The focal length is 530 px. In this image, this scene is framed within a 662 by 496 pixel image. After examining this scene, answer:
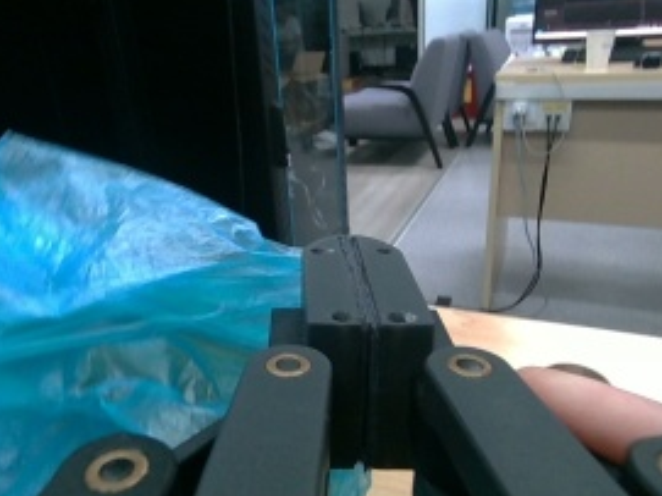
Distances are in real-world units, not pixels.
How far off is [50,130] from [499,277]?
1.53 meters

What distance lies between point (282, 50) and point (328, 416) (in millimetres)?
1620

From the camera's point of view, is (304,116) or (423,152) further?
(423,152)

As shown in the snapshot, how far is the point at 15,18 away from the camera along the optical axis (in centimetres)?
115.6

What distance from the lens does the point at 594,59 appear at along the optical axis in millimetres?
1536

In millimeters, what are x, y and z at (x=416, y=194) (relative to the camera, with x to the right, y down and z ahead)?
(455, -290, 2886)

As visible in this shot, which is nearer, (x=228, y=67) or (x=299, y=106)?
(x=228, y=67)

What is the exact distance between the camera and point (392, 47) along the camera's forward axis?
15.754 ft

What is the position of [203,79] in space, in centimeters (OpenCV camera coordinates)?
(-33.6, -44.5, 138.2)

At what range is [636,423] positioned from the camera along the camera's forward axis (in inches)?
2.71

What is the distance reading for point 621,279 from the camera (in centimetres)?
194.4

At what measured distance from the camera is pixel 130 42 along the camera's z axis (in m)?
1.38

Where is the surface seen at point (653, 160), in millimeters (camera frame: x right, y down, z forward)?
(836, -229, 1416)

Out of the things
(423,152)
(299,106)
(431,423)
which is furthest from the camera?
(423,152)

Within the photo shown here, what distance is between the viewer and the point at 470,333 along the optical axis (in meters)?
0.49

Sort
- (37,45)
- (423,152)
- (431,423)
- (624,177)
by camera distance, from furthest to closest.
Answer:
(423,152)
(624,177)
(37,45)
(431,423)

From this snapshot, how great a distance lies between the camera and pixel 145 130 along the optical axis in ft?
4.82

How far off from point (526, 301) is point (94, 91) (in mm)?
1500

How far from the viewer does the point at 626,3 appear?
1.68 m

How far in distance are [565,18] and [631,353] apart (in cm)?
160.8

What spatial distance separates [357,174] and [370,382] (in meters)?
3.21

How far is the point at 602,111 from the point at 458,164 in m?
1.96

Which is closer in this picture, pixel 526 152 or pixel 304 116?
pixel 526 152
